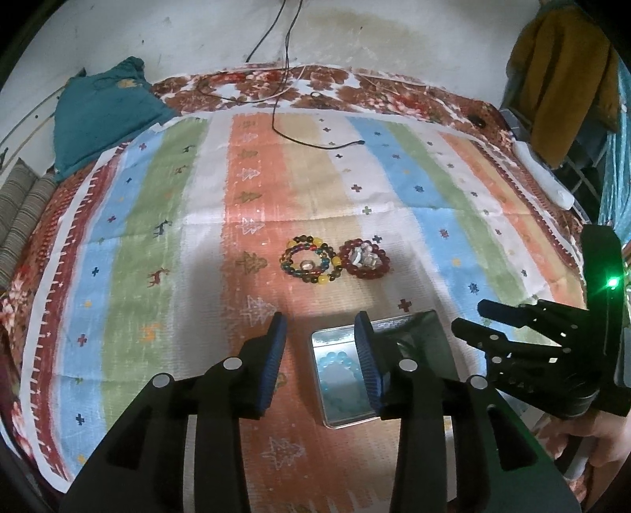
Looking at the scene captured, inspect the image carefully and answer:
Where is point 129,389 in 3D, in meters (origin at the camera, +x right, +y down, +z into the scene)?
(-0.221, 0.150, 0.187)

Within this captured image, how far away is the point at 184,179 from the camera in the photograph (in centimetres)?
38.3

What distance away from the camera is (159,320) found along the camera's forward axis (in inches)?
9.67

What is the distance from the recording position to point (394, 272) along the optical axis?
13.37 inches

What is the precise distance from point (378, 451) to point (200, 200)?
0.431 meters

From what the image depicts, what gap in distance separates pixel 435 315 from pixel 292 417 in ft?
0.606

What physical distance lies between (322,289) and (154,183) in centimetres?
37.9

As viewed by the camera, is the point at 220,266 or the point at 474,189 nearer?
the point at 220,266

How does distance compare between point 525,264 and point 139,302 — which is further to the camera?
point 525,264

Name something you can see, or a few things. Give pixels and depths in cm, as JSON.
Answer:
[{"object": "striped cloth", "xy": [205, 220], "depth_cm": 33.7}, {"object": "metal tin", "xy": [335, 418], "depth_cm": 21.9}]

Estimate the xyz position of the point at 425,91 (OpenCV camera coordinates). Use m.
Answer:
(0.467, -0.747, 0.805)

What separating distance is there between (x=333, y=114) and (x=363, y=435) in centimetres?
73.1

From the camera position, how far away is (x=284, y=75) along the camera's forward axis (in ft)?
2.296

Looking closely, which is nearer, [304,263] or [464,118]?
[304,263]

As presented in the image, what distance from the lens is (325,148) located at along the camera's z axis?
492mm

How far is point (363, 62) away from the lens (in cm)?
75.0

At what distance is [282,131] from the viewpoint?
0.510 metres

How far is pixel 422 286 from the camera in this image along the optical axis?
0.329 meters
